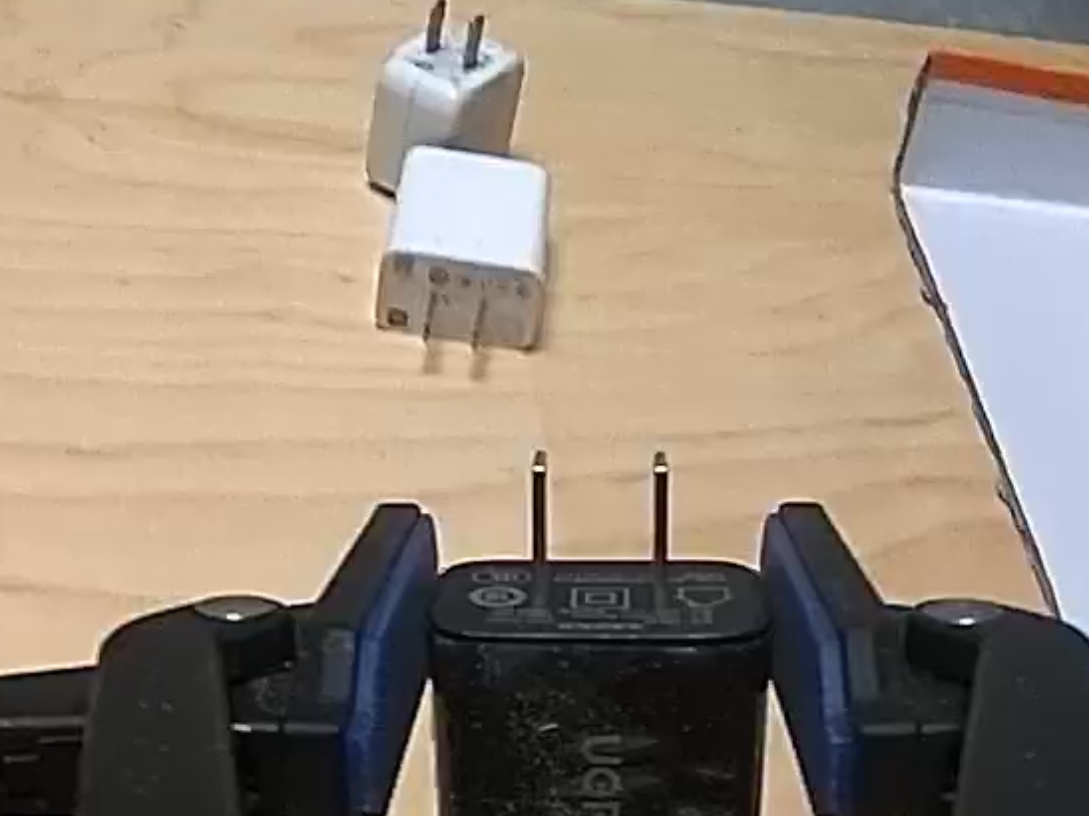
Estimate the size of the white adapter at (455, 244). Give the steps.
Real size ≈ 3.3 cm
Edges: (390, 236), (545, 257)
Size in pixels = √((545 - 390)² + (257 - 236)²) = 156 px
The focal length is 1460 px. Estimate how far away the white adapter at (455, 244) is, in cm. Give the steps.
Distance = focal length · real size / size in pixels = 1460 · 3.3 / 156 = 30.9 cm
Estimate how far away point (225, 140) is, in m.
0.371
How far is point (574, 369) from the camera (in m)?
0.317
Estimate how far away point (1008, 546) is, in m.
0.295
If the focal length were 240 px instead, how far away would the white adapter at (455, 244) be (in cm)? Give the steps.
Distance = focal length · real size / size in pixels = 240 · 3.3 / 156 = 5.1 cm
